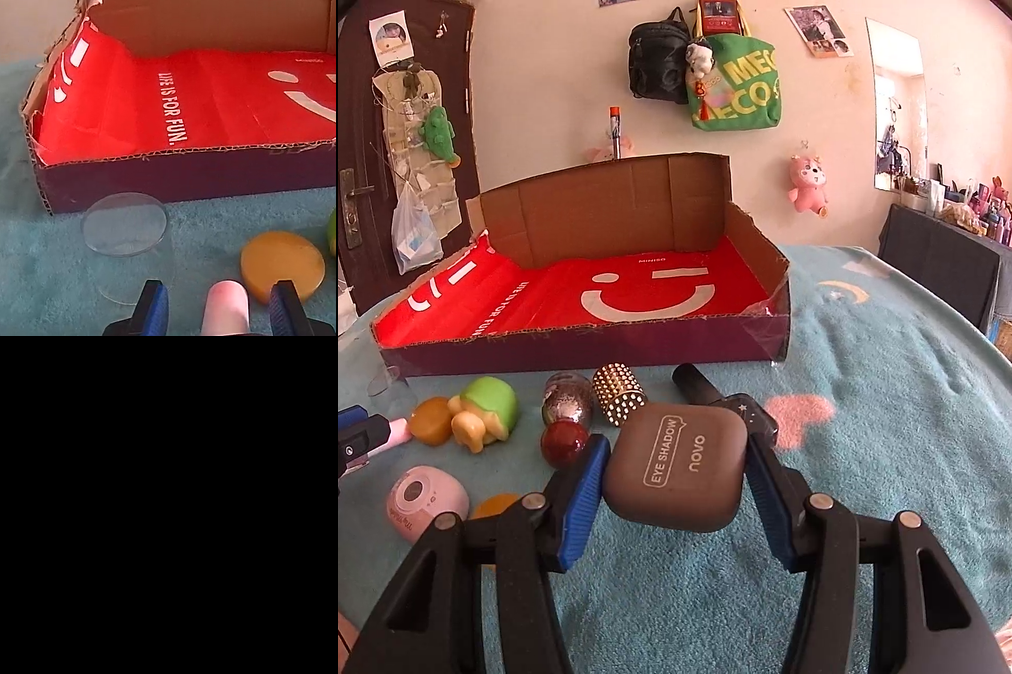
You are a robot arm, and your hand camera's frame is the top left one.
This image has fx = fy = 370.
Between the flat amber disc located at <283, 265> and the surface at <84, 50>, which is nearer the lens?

The flat amber disc located at <283, 265>.

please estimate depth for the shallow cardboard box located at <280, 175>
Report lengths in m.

0.195 m.

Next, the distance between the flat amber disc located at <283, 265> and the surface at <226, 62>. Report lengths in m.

0.275 m.

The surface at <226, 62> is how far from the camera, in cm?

37.5 cm.

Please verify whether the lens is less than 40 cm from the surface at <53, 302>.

Yes.

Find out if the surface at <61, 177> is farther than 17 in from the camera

No.

